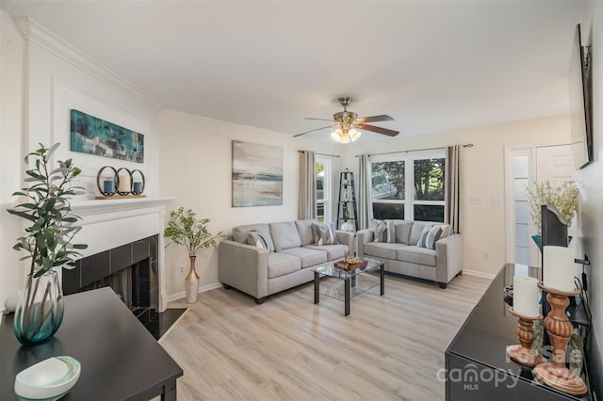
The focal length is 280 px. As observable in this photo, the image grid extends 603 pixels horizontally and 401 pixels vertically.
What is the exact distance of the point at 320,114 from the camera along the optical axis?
12.2 feet

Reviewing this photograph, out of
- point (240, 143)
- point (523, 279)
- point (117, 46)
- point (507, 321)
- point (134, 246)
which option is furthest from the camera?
point (240, 143)

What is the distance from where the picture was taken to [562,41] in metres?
1.97

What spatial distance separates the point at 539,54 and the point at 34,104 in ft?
12.0

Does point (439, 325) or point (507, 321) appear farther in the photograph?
point (439, 325)

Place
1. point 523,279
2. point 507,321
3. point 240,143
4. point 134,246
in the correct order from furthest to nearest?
point 240,143
point 134,246
point 507,321
point 523,279

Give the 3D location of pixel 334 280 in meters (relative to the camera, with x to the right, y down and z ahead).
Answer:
(0.50, 1.23, 4.26)

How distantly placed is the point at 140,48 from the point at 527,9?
2.56 meters

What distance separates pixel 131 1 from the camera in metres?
1.55

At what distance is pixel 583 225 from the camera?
1.66m

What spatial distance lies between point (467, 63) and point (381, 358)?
2517 millimetres

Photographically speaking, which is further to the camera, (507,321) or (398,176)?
(398,176)

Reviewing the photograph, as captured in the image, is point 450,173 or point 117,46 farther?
point 450,173

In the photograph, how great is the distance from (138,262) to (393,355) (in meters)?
2.65

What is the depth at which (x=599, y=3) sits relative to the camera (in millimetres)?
1098

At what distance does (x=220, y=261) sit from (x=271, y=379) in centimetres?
216

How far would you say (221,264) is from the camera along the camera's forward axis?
3.89 meters

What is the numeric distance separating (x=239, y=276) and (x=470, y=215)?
3.78 metres

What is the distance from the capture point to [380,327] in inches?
109

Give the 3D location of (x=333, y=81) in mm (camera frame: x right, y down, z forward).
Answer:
(300, -1134, 2623)

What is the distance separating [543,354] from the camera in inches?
42.0

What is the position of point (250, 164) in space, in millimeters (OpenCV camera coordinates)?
(-822, -581, 4414)

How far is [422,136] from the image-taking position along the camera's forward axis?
503 centimetres
